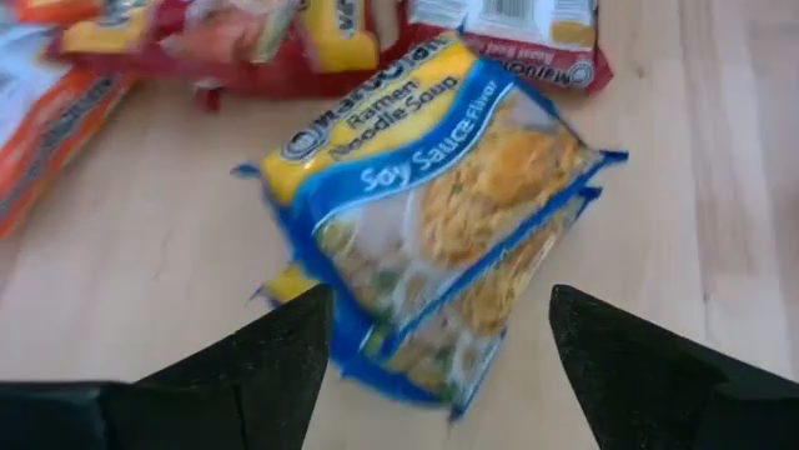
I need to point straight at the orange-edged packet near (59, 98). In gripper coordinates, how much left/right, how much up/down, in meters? left 0.181 meters; up 0.048 meters
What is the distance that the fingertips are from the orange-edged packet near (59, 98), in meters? 0.217 meters
